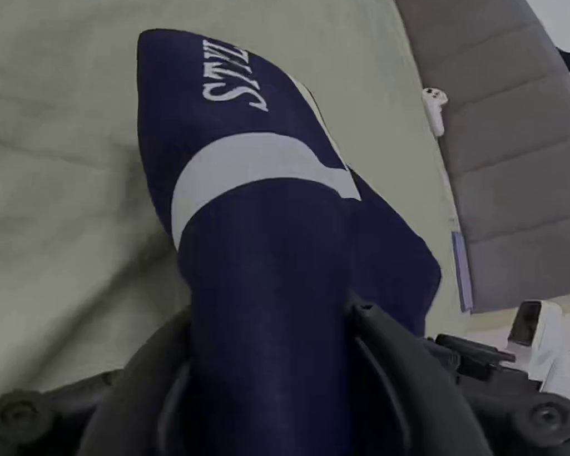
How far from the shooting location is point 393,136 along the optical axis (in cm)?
41.6

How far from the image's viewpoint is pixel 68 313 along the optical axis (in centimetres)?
10.3

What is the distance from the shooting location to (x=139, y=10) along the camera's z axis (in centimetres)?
13.5

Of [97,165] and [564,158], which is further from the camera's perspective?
[564,158]

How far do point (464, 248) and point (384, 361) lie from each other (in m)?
0.659

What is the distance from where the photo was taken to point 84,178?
0.113m

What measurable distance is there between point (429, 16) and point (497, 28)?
0.215 metres

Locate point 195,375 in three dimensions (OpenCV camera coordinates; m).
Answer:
(-0.024, 0.041, 0.080)

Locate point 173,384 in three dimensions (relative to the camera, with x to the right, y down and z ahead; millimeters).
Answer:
(-27, 39, 70)

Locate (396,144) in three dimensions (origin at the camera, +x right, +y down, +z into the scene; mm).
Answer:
(156, -113, 413)

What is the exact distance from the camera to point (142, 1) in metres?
0.136

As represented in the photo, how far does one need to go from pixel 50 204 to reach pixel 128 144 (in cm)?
4.6

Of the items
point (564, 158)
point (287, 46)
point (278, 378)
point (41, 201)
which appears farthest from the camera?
point (564, 158)

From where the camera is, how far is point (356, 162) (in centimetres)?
30.2

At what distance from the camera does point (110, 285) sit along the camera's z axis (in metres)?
0.118

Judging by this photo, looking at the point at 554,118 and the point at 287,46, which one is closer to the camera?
the point at 287,46

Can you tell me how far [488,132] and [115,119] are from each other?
2.446 feet

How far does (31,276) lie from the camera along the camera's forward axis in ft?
0.306

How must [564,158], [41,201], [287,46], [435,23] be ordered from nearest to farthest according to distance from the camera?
[41,201]
[287,46]
[564,158]
[435,23]

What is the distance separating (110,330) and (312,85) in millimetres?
249

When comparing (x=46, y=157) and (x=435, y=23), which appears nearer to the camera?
(x=46, y=157)

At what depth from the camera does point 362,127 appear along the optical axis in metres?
0.332

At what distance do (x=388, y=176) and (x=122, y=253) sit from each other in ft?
1.046
